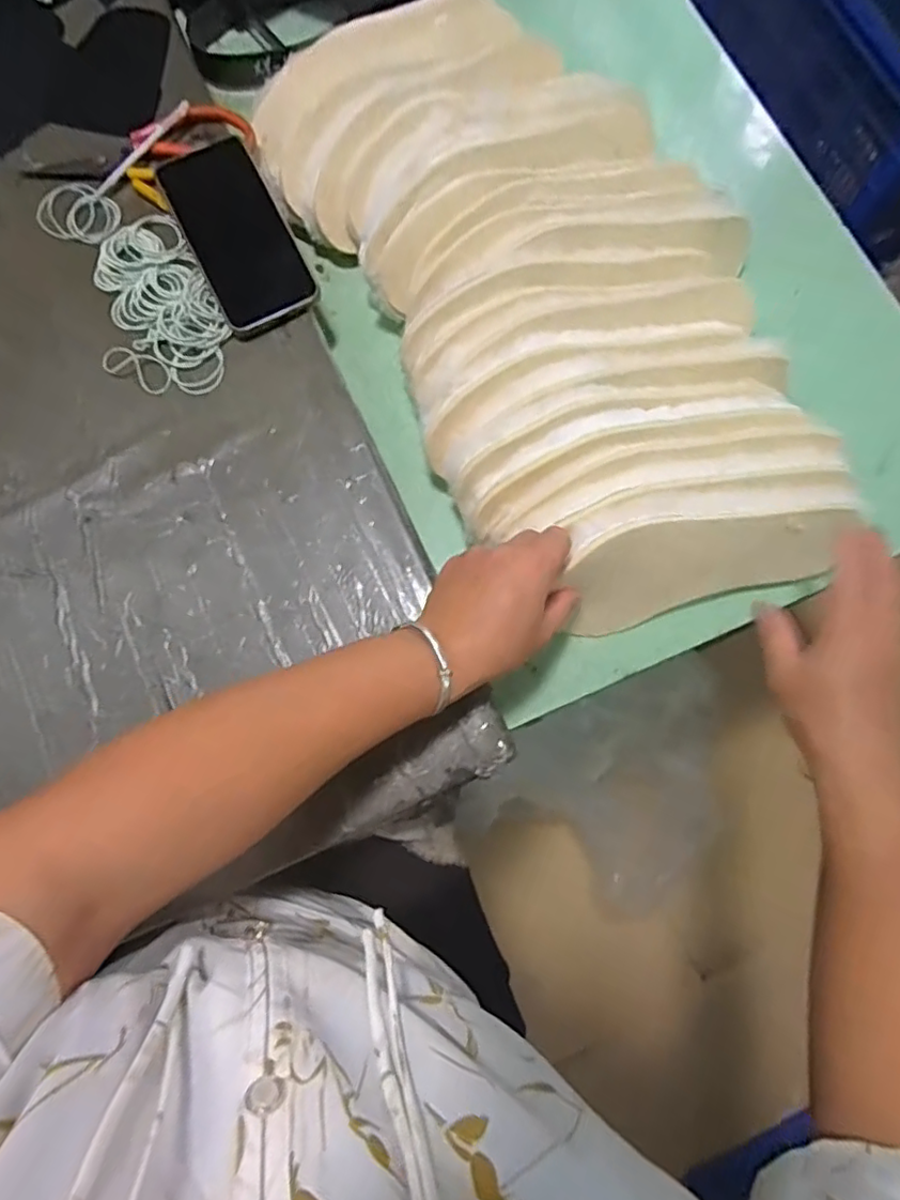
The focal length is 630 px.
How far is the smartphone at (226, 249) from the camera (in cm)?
49.3
